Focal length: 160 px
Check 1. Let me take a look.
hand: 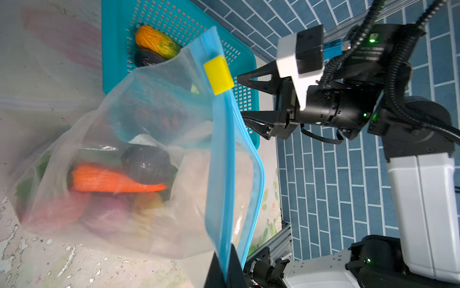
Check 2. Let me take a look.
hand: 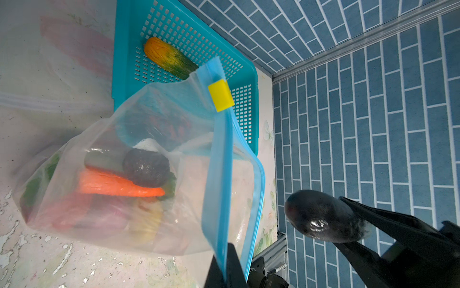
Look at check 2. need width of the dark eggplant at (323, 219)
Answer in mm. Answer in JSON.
{"result_mm": 38}

